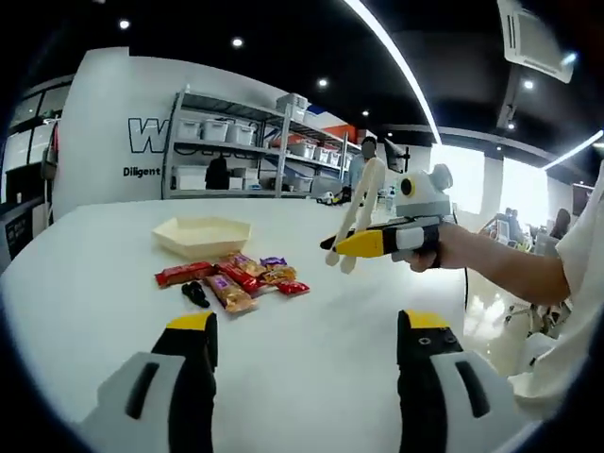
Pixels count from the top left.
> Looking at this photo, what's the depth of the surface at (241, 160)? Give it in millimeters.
about 2686 mm
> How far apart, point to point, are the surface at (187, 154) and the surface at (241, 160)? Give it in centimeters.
about 80.6 cm
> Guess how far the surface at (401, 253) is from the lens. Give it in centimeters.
about 20.6 cm
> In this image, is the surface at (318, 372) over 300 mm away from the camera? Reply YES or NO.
NO
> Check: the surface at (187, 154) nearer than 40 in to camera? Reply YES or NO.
NO
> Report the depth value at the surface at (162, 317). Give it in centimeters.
about 15.0 cm
